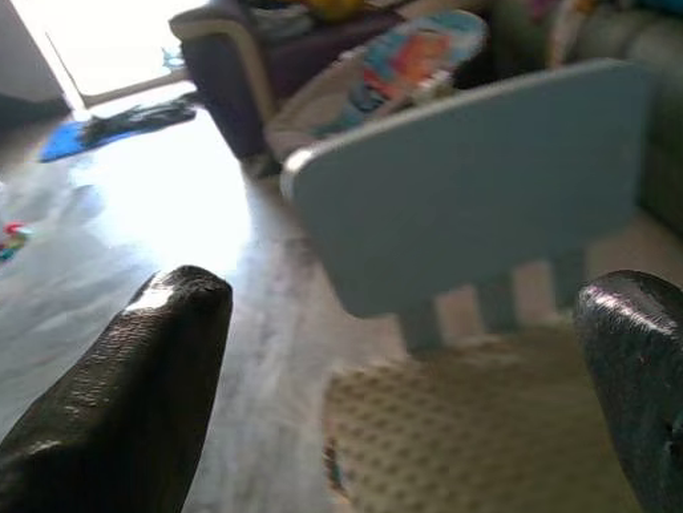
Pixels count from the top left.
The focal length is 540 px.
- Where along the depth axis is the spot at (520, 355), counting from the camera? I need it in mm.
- 543 millimetres.
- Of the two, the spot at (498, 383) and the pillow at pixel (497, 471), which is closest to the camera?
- The pillow at pixel (497, 471).
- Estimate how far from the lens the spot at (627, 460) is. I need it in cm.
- 8.3 centimetres.
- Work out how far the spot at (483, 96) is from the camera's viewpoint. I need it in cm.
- 49.2 centimetres.
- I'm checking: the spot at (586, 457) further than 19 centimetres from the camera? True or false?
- True.
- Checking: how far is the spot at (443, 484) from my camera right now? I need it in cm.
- 44.9 centimetres.
